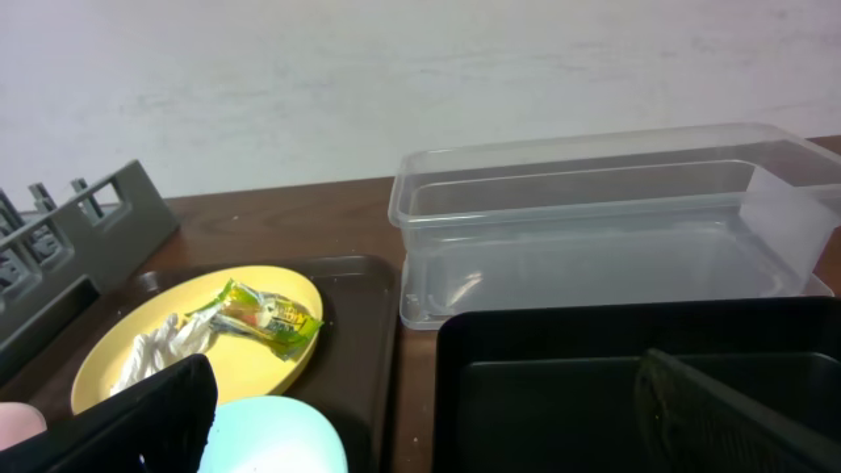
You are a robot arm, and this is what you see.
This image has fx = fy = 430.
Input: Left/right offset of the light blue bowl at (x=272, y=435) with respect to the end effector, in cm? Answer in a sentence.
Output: The lateral move that lines the hand up with the light blue bowl at (x=272, y=435) is 8.4 centimetres to the left.
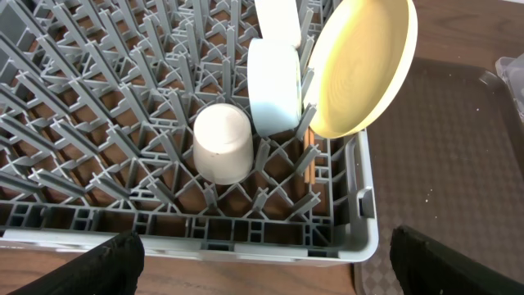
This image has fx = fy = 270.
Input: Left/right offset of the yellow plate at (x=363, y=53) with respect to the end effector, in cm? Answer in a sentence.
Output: The lateral move that lines the hand up with the yellow plate at (x=363, y=53) is 11.8 centimetres to the right.
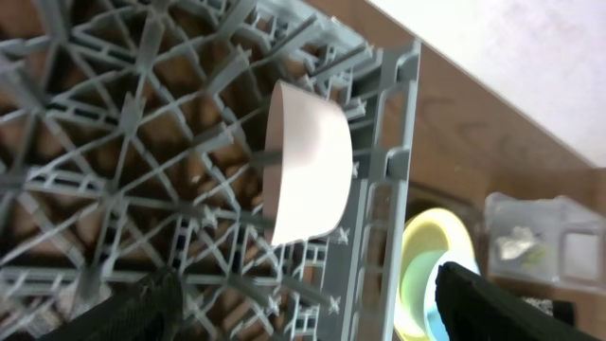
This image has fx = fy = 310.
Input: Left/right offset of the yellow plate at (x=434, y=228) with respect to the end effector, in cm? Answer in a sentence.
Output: The lateral move that lines the hand up with the yellow plate at (x=434, y=228) is 18.4 centimetres to the right.
